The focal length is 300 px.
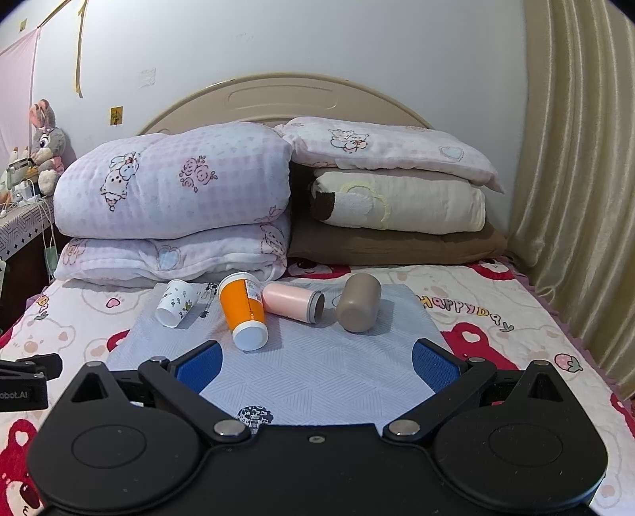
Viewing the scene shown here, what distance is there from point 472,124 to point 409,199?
695 millimetres

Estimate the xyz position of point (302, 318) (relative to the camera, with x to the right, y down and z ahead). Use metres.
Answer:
(-0.030, 0.079, 0.535)

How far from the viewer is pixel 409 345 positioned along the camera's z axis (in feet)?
1.65

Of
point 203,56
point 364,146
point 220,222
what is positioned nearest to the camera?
point 220,222

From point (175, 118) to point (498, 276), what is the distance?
4.104 ft

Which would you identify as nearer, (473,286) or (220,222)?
(220,222)

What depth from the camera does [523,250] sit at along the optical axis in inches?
43.30

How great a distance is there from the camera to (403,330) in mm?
540

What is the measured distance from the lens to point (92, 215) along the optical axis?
52.5 centimetres

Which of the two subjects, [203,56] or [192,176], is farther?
[203,56]

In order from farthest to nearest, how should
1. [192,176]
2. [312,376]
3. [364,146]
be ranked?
[364,146] > [192,176] > [312,376]

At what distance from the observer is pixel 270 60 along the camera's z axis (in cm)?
89.2

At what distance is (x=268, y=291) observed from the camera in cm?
55.2

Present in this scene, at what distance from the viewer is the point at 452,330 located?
57.8 cm

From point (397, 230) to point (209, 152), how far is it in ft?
1.65

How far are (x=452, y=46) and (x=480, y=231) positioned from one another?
0.82m

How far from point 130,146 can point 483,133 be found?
131.0 cm

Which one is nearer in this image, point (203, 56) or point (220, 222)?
point (220, 222)

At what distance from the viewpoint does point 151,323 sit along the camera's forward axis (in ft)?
1.71

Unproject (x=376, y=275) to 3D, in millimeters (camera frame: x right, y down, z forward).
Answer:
(147, -1, 750)

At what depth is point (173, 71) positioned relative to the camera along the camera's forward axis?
2.901 ft

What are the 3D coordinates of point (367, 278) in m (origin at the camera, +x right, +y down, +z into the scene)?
(0.095, 0.005, 0.569)

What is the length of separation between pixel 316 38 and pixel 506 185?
105.3cm
